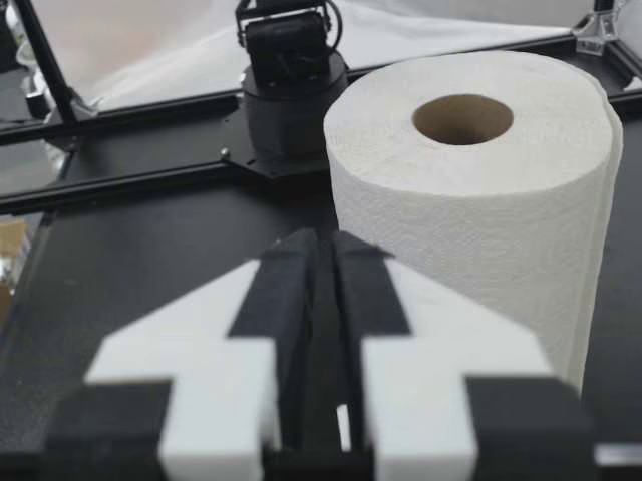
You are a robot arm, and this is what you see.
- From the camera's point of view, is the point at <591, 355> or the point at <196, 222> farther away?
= point at <196, 222>
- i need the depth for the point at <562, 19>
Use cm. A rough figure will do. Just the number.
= 114
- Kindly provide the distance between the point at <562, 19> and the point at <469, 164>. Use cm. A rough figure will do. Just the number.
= 99
